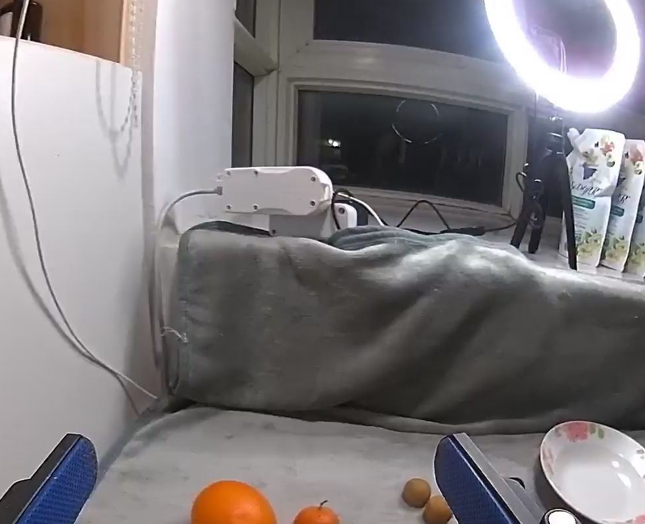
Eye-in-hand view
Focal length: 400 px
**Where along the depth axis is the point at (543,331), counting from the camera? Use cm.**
Around 39.5 centimetres.

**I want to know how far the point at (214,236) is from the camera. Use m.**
0.434 metres or so.

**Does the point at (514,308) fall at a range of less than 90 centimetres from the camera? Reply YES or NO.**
YES.

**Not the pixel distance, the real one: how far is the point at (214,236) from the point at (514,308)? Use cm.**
Just about 33.8 centimetres.

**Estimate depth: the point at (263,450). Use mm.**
The point at (263,450) sits about 373 millimetres away.

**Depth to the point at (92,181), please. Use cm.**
It's about 31.3 centimetres away.

